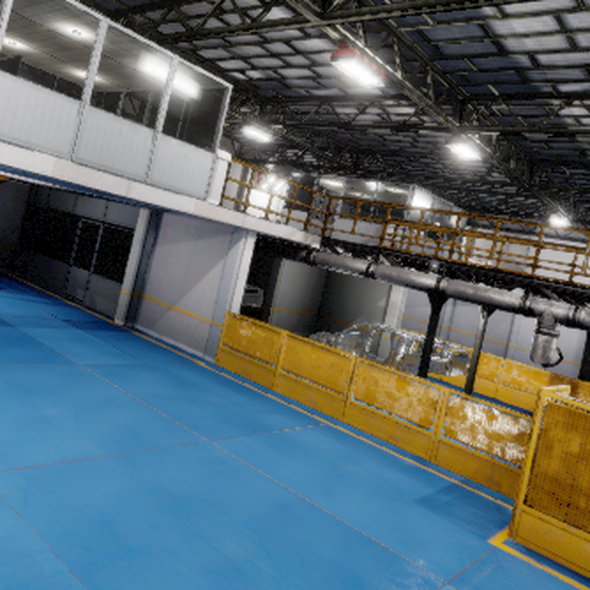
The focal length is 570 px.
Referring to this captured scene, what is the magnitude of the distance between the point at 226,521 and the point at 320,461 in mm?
3393

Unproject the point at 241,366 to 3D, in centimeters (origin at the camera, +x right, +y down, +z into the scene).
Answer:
(-153, 180, 1528)

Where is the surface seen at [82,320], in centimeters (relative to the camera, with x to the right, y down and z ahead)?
(-651, 75, 1662)

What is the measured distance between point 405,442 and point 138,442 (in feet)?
19.9

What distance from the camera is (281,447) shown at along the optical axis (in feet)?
34.9

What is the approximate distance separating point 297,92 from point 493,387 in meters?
12.9

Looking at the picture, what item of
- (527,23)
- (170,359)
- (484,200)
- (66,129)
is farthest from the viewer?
(484,200)

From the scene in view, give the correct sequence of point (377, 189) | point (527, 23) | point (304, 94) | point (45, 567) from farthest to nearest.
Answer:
point (377, 189) → point (304, 94) → point (527, 23) → point (45, 567)

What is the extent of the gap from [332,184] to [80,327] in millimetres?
15274

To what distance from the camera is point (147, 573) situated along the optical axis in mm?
5832

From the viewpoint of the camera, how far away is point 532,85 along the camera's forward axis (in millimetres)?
15614

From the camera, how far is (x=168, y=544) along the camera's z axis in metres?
6.44

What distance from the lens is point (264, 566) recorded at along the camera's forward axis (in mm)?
6673

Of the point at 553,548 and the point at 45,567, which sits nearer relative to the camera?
the point at 45,567

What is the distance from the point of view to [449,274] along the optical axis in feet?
52.8

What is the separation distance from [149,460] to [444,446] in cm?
637

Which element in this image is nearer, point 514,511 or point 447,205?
point 514,511

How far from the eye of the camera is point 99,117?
35.1 feet

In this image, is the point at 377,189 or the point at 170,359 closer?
the point at 170,359

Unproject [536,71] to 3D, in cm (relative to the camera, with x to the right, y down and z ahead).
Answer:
(586, -564, 1461)

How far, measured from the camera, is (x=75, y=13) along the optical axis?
1004cm

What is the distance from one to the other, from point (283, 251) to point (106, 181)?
315 inches

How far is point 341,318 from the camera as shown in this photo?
26120 mm
